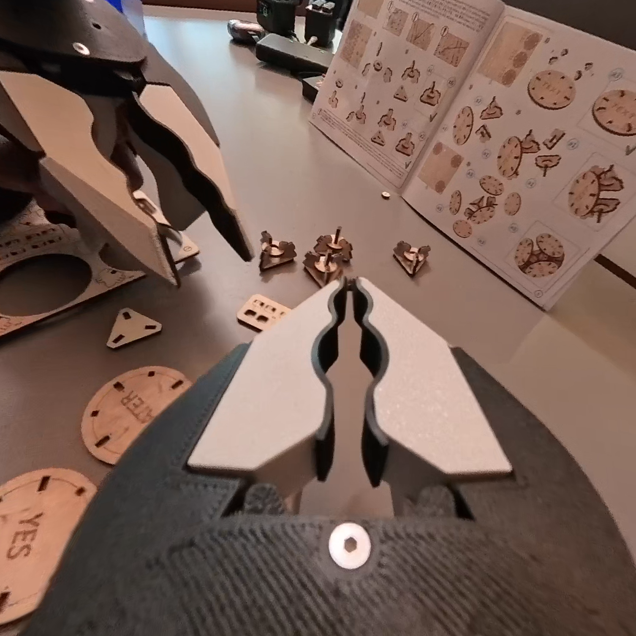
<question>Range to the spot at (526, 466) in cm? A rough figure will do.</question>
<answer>6cm</answer>
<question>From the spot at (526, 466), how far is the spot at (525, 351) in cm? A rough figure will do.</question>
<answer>22cm</answer>
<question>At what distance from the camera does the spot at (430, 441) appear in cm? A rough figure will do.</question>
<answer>7cm</answer>
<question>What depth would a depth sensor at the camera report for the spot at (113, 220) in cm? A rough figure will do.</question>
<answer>15cm</answer>
